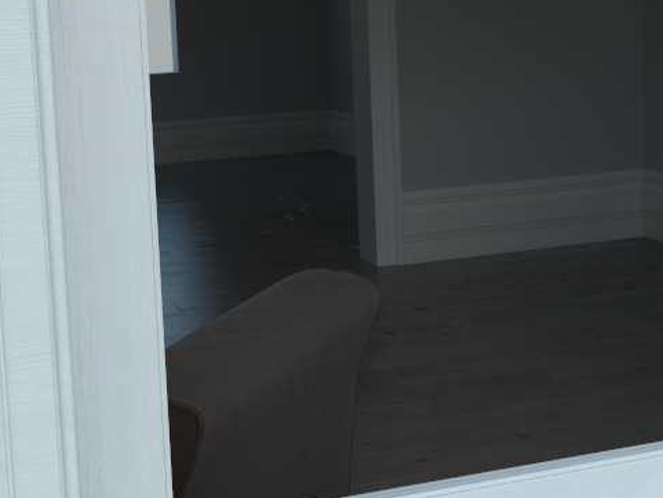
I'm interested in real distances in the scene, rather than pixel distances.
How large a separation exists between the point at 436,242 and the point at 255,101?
4757 mm

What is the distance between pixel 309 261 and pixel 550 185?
1.30m

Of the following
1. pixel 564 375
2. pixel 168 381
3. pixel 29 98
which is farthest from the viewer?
pixel 564 375

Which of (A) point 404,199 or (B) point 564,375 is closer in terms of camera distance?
(B) point 564,375

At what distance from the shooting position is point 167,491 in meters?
1.06

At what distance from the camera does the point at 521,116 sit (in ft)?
20.5

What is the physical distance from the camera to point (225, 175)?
947 cm

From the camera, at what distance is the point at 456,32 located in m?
6.05

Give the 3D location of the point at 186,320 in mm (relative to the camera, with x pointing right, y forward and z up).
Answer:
(-612, 5185, -301)

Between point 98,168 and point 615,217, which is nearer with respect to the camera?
point 98,168

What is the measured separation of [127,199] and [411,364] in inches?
139

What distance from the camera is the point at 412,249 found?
6112mm

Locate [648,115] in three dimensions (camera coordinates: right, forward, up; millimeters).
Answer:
(1658, 6473, 704)

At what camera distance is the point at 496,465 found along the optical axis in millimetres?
3522

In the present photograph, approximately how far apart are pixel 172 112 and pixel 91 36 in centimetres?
950

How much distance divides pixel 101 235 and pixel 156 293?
0.23ft

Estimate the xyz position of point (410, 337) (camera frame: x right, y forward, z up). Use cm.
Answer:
(30, 483, -34)

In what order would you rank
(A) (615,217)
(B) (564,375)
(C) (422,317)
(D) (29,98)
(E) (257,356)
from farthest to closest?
(A) (615,217), (C) (422,317), (B) (564,375), (E) (257,356), (D) (29,98)

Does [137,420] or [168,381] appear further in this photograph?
[168,381]

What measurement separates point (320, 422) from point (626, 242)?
4.52 m

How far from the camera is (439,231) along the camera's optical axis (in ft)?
20.2

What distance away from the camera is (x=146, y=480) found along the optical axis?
3.43 ft

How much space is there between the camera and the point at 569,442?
3683 millimetres
